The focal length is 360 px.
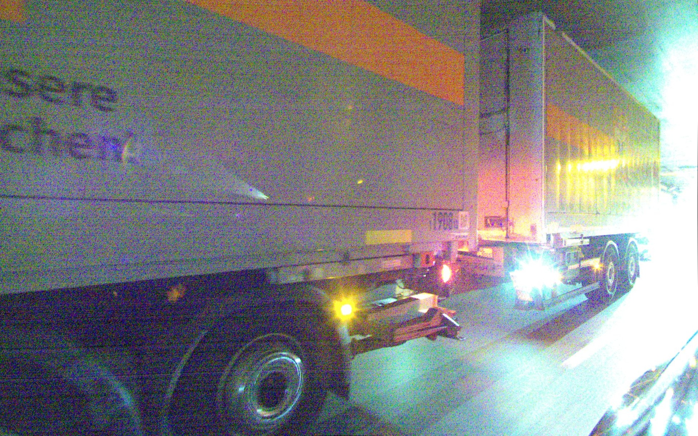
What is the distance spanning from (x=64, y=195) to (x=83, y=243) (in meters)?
0.19

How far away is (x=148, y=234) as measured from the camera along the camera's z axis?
157 centimetres

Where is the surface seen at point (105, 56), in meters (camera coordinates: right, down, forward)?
(-0.98, -0.62, 1.48)

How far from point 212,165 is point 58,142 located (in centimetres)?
59

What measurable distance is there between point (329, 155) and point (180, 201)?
0.94 meters

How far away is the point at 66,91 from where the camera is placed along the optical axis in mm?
1407

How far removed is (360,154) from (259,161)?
0.78 m

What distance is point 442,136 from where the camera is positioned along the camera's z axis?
3.07 meters

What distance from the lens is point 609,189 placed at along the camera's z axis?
6.18 metres

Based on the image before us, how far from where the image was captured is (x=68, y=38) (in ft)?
4.53

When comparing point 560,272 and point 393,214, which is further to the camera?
point 560,272

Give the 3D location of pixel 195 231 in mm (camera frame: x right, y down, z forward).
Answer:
(-703, 82, 1705)

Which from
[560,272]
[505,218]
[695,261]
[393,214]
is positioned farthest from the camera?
[695,261]

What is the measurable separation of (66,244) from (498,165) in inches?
187

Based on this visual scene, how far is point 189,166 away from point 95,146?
0.38 meters

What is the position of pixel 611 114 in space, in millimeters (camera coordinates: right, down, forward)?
(4661, -1673, 6290)

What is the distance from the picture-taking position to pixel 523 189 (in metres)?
4.60

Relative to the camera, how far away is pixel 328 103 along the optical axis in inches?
88.4

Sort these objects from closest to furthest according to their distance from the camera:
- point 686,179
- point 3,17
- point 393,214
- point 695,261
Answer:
point 3,17 < point 393,214 < point 695,261 < point 686,179

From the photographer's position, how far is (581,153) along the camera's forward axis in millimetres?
5203

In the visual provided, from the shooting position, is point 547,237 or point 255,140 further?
point 547,237

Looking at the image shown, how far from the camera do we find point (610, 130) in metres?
6.22
